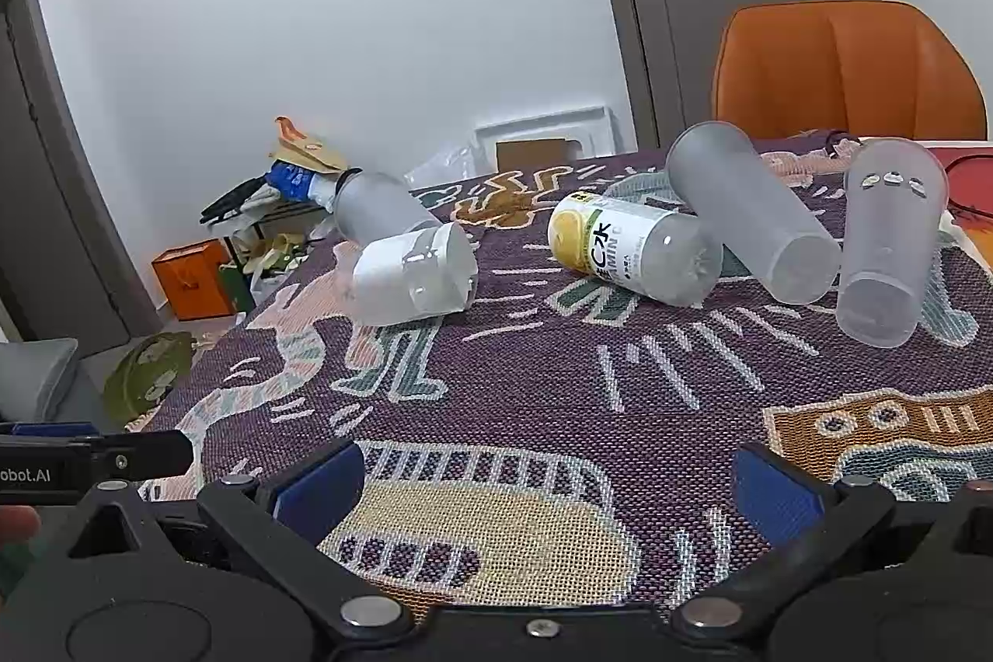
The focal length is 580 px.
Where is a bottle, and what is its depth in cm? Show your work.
Pixel: (657, 253)
Edge pixels: (624, 286), (645, 206)
Apparent span = √((645 - 624)² + (286 - 206)²) = 83 px
Real span ≈ 5.7 cm
Depth = focal length · real span / apparent span = 580 · 5.7 / 83 = 39.8 cm
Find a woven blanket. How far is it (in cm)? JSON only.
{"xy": [549, 439], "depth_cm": 31.4}
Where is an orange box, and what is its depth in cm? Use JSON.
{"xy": [186, 271], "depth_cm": 224.3}
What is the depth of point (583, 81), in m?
1.771
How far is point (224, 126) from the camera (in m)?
2.009
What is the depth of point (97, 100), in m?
1.983
